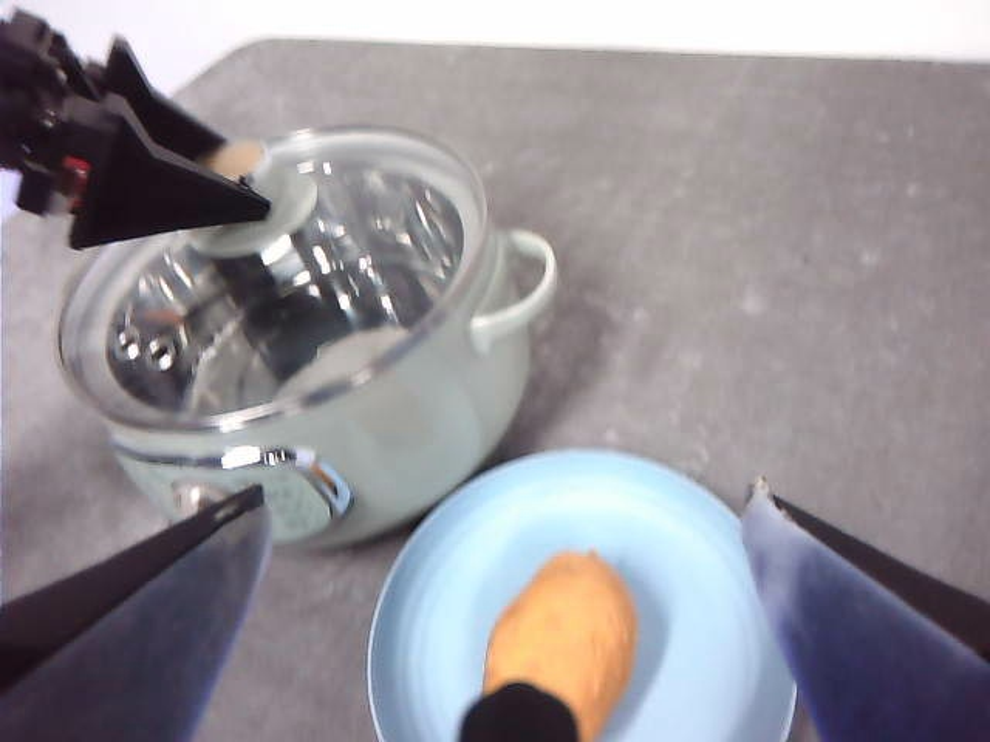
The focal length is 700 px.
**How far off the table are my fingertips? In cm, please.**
To bring its tips level with the table, the hand must descend 24.0 cm.

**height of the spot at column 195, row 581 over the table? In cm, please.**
Measured up from the table, the spot at column 195, row 581 is at 28.3 cm.

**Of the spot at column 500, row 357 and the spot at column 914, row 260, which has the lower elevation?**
The one that's lower is the spot at column 914, row 260.

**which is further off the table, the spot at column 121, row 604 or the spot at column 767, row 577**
Of the spot at column 121, row 604 and the spot at column 767, row 577, the spot at column 121, row 604 is higher.

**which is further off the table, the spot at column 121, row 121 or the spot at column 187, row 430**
Of the spot at column 121, row 121 and the spot at column 187, row 430, the spot at column 121, row 121 is higher.

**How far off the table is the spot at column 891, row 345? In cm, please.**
The spot at column 891, row 345 is 0.0 cm above the table.

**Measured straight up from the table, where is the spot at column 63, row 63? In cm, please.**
Measured up from the table, the spot at column 63, row 63 is at 25.3 cm.

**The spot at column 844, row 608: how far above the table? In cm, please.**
The spot at column 844, row 608 is 26.9 cm above the table.

